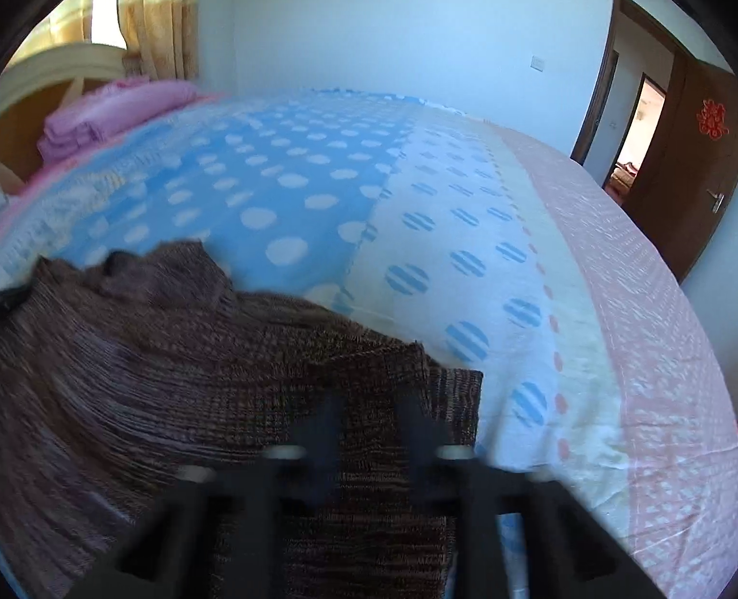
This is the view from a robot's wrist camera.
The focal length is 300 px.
<question>does the garment seen at x=170, y=373 sit further than 3 in away from the lens
Write 1 for yes and 0 for no.</question>
<answer>1</answer>
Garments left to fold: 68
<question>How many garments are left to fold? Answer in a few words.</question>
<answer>68 garments</answer>
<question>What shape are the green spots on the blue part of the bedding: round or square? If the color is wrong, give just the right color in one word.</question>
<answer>White</answer>
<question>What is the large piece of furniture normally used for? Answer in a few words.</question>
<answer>Sleeping or resting on</answer>
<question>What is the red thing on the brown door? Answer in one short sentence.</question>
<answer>It is a red decoration stuck on the door.</answer>
